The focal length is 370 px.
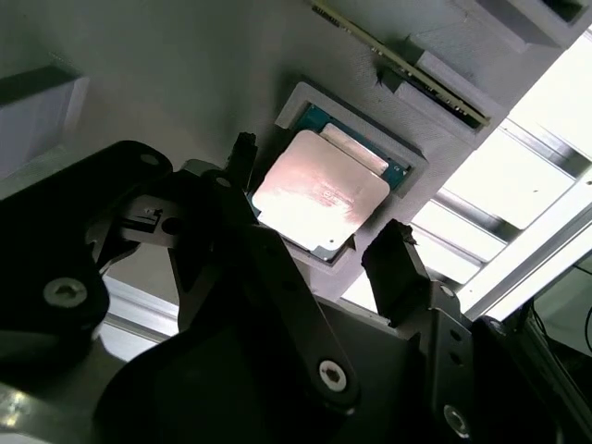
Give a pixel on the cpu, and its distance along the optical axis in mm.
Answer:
(319, 193), 142 mm

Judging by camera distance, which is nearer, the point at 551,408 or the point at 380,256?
the point at 551,408

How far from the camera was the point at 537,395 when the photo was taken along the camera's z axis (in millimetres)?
82

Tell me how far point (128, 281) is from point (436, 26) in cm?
17.9

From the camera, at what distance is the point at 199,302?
9.8 cm

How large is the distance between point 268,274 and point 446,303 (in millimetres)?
63

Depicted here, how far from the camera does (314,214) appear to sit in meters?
0.15

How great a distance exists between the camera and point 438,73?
4.32 inches

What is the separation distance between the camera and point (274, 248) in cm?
8.9

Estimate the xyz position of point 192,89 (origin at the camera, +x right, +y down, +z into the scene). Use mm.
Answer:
(-38, -49, 137)

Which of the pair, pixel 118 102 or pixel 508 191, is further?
pixel 508 191

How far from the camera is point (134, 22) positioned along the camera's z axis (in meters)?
0.13

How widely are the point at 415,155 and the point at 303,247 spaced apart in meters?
0.06

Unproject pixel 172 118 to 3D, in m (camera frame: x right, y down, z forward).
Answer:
(-0.048, -0.040, 0.144)

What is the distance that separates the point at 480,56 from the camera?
0.13 metres

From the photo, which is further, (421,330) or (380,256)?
(380,256)

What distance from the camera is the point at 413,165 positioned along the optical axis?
138 millimetres

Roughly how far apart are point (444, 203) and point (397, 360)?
0.10m
